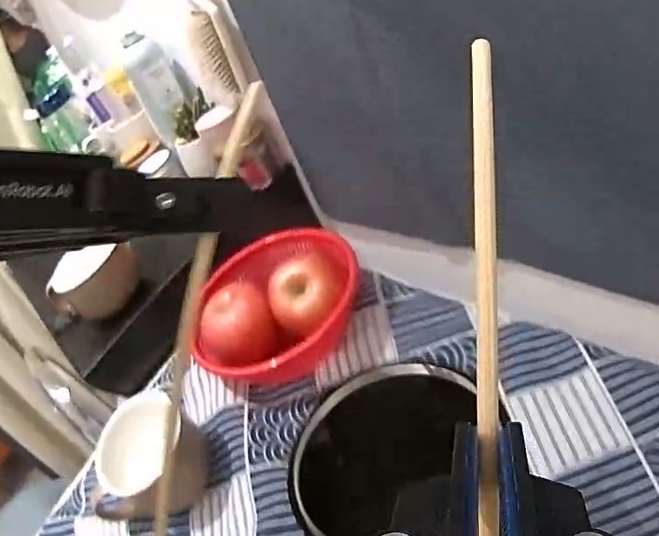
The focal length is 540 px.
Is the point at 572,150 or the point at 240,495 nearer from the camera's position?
the point at 572,150

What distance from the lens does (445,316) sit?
1.600ft

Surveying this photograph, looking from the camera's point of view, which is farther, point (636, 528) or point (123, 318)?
point (123, 318)

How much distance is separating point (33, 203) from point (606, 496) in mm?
364

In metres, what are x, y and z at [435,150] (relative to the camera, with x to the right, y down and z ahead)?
(0.090, -0.103, 0.463)

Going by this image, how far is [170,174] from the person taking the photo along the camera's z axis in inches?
28.70

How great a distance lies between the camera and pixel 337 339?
0.487 m

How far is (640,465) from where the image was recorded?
314 millimetres

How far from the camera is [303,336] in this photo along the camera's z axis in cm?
49.3

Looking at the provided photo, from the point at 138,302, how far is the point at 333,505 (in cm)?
41.2

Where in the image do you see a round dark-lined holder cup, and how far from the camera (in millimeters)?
[370, 451], 278 millimeters

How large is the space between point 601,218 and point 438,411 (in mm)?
222

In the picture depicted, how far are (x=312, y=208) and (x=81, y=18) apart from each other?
0.570 m

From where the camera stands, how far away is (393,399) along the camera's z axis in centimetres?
26.8

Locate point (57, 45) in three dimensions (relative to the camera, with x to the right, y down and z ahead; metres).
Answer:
(-0.515, -0.393, 0.836)

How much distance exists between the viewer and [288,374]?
477 mm

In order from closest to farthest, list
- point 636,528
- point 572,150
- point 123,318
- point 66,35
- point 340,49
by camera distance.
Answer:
point 636,528 → point 572,150 → point 340,49 → point 123,318 → point 66,35

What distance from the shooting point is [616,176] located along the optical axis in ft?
1.114
